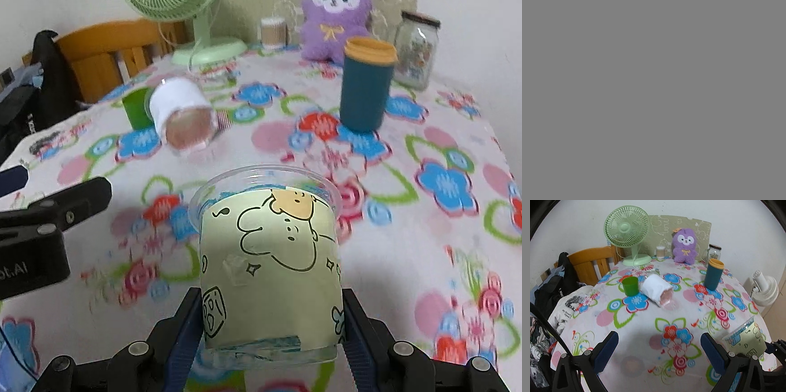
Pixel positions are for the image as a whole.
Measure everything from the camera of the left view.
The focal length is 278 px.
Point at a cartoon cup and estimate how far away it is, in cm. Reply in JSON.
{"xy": [270, 268], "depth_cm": 9.1}
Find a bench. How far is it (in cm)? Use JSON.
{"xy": [430, 259], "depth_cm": 19.9}
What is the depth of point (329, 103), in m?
0.355
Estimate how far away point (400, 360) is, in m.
0.067
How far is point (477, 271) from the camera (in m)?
0.188
